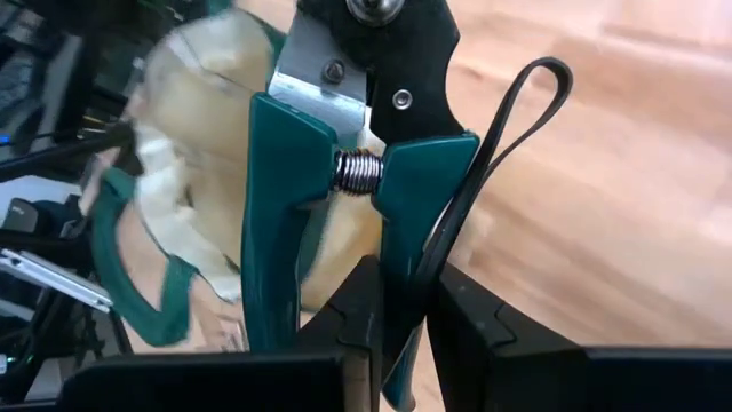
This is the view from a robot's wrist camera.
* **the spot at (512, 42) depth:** 26.8 centimetres
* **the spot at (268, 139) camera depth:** 8.8 centimetres
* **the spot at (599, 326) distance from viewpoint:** 19.6 centimetres
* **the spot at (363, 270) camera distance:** 9.3 centimetres
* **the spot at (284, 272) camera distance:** 9.4 centimetres
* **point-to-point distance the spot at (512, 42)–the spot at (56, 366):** 80.1 centimetres
